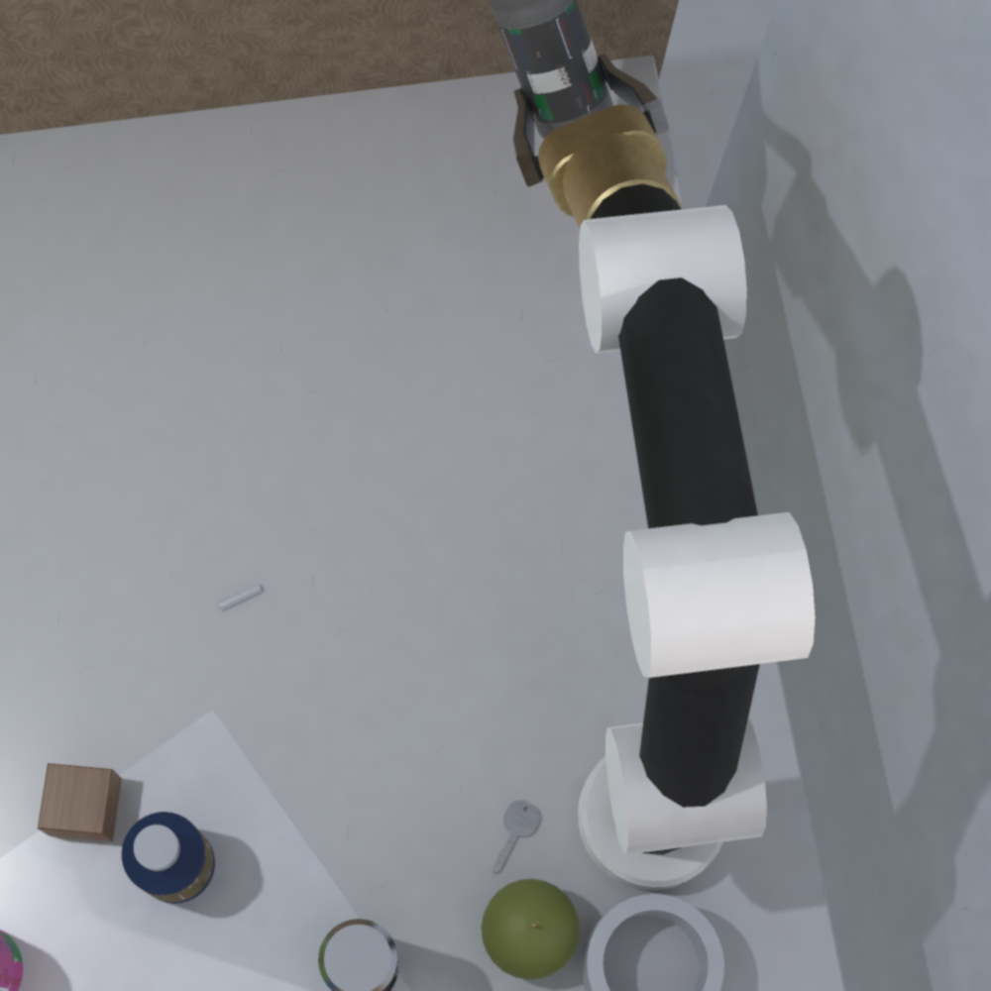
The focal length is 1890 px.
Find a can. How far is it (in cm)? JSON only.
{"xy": [359, 957], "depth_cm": 126.5}
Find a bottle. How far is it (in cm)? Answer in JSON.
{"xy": [552, 59], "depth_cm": 139.6}
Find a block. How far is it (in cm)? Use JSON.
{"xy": [79, 802], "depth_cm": 137.2}
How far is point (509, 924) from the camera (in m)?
1.35
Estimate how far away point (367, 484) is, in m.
1.50
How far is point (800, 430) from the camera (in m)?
1.73
